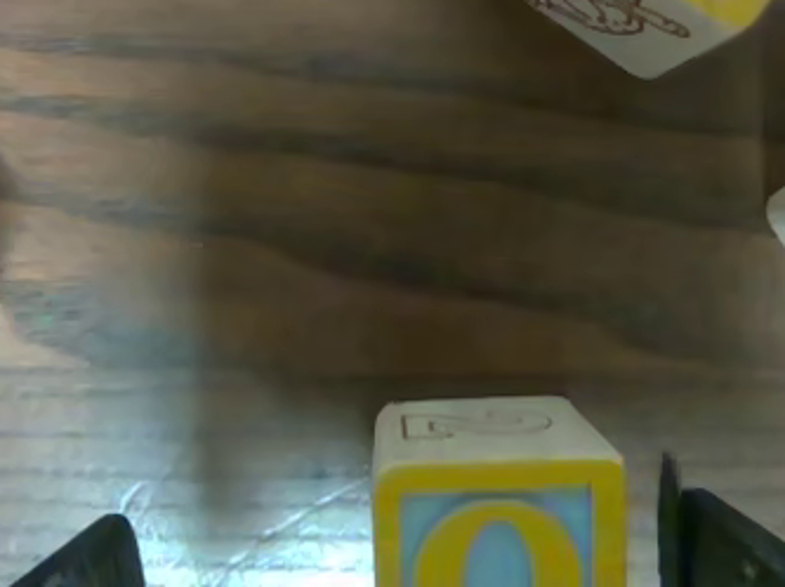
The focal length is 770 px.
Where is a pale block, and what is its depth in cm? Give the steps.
Location: (500, 536)
Endpoints: (375, 548), (625, 548)
Size in the image = 625 - 375 = 250 px
Physical size: about 2.9 cm
Distance = focal length * physical size / size in the image = 770 * 2.9 / 250 = 8.9 cm
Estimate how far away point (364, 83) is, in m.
0.11
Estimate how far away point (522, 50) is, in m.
0.11
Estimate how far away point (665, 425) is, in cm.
11.8
